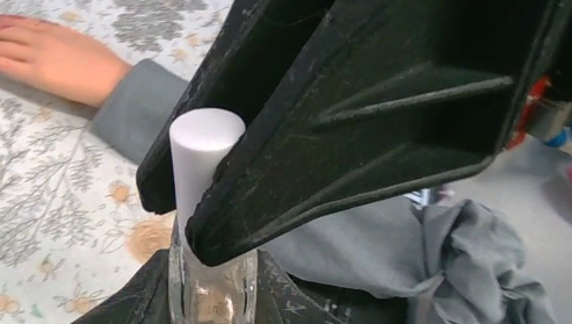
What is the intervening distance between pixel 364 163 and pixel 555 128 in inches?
2.03

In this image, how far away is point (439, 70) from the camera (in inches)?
4.48

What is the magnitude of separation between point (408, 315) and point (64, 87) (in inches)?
14.60

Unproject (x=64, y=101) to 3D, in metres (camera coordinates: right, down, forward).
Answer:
(-0.205, -0.056, 0.443)

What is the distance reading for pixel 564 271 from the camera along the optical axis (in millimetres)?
606

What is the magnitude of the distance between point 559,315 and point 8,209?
56.7 centimetres

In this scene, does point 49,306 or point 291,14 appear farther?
point 49,306

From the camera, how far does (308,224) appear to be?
43.2 centimetres

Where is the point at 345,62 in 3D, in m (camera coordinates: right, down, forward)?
(0.010, -0.018, 0.094)

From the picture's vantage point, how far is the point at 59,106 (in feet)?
1.440

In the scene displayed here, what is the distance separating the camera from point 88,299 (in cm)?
36.7

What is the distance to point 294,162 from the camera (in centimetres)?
10.1

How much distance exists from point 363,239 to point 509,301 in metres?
0.138

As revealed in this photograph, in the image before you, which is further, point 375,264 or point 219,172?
point 375,264

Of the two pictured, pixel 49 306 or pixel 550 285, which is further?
pixel 550 285

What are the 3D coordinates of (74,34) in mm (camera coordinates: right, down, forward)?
(-191, -116, 438)

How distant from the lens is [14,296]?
344mm

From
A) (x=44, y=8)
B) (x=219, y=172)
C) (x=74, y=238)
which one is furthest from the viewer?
(x=44, y=8)

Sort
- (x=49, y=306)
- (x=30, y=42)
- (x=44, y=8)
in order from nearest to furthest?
(x=49, y=306)
(x=30, y=42)
(x=44, y=8)

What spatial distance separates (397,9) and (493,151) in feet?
0.165

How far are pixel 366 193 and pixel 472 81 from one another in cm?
3.3

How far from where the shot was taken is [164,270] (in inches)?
4.70

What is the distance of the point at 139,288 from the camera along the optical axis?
104 mm
